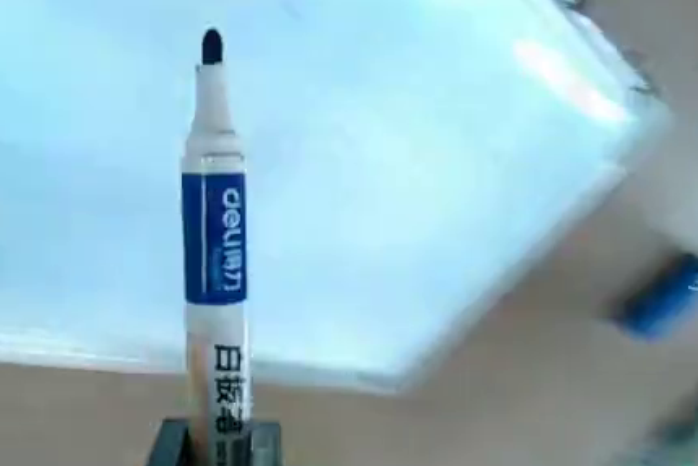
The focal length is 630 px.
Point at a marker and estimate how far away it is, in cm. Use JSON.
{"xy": [211, 166], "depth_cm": 12.4}
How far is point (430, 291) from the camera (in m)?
0.511
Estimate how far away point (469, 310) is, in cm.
55.8
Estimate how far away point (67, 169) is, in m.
0.274
